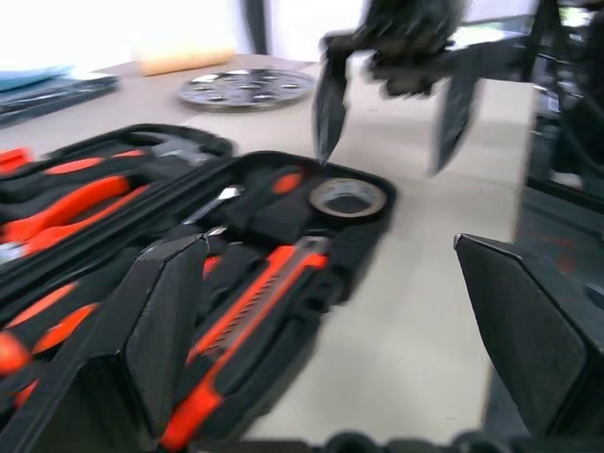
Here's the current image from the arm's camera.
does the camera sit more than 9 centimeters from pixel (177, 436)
yes

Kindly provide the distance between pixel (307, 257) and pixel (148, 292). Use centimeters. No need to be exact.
about 15 centimeters

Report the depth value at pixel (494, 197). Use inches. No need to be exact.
about 12 inches

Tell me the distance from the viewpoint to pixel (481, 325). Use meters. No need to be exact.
about 0.09 meters

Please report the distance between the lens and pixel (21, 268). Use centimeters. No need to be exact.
about 20 centimeters

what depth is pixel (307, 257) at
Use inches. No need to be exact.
about 8 inches

